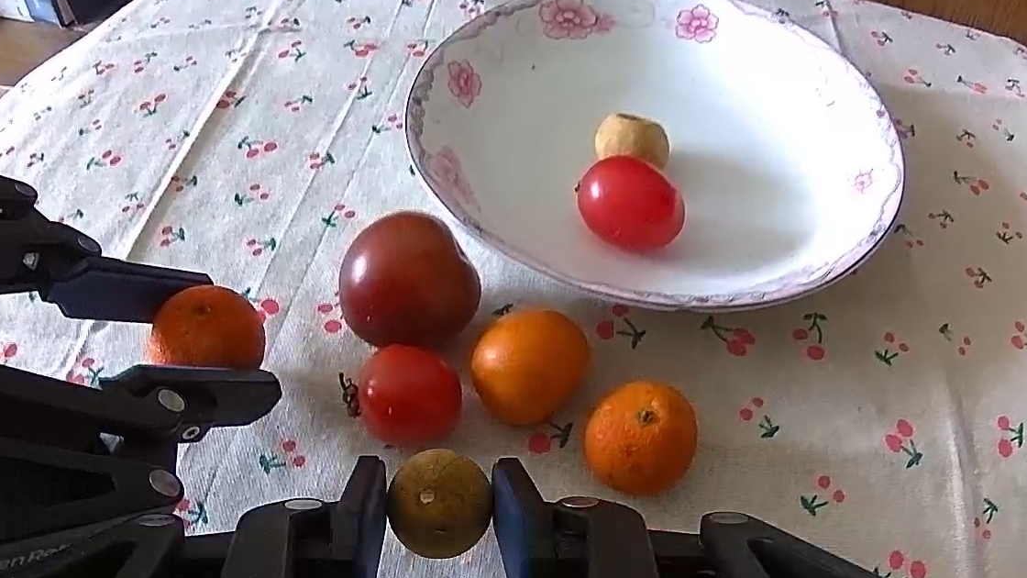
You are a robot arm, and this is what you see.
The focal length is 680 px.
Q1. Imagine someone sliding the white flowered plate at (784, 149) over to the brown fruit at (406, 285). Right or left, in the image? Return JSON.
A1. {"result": "left"}

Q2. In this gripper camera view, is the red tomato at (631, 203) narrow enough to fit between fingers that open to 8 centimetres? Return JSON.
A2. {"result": true}

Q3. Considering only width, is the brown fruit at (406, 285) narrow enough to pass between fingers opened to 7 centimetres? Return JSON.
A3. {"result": true}

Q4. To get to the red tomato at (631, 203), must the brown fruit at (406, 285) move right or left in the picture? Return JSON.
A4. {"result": "right"}

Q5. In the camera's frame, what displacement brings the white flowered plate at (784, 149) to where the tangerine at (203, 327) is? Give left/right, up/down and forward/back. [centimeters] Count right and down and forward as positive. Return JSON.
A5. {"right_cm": -19.4, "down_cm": 6.6, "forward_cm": -5.9}

